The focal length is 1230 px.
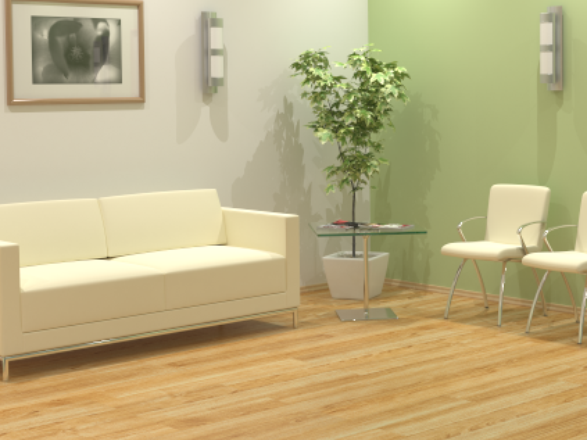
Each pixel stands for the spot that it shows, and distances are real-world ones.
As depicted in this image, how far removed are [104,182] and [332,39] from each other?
7.42 feet

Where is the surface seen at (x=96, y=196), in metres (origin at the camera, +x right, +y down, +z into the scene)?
(-1.30, -0.16, 8.36)

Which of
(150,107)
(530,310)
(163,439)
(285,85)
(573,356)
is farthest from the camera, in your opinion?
(285,85)

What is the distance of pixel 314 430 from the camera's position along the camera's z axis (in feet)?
18.8

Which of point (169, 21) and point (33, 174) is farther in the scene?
point (169, 21)

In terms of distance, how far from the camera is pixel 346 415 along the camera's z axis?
5.99 m

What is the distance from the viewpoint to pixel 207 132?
29.1 feet

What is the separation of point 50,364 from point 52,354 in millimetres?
267

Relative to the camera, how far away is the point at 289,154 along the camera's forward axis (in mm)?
9370

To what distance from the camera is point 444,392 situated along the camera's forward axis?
6.38 m

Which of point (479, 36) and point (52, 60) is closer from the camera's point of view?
point (52, 60)

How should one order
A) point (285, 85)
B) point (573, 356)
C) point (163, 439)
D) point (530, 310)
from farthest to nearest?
point (285, 85) → point (530, 310) → point (573, 356) → point (163, 439)

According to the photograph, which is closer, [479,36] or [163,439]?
[163,439]

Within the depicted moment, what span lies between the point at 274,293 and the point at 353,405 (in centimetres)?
199

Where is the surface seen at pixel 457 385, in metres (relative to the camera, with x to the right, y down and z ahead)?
(0.87, 0.87, 6.51)

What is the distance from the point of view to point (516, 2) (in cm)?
856

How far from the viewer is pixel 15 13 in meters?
7.89

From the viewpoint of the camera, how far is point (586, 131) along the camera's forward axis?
26.9 ft

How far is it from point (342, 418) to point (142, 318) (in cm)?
188

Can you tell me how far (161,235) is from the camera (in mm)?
8213

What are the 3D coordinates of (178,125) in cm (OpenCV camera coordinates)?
(-80, -67, 872)

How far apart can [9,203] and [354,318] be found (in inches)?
93.3

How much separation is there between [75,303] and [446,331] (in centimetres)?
236
